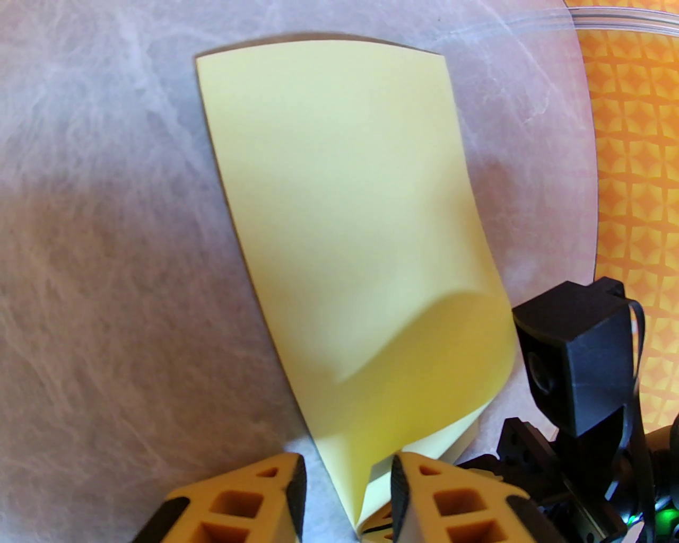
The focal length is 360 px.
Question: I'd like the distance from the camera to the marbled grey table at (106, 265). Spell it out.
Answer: Six centimetres

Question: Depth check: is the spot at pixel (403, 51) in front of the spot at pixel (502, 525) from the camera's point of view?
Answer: No

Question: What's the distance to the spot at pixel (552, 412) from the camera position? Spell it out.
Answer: Ten centimetres

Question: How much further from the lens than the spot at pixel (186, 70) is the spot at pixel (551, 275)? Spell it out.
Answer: Eighteen centimetres

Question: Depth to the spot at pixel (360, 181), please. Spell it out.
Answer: Nine centimetres

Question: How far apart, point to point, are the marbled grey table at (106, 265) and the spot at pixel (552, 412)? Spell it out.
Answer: Fourteen centimetres

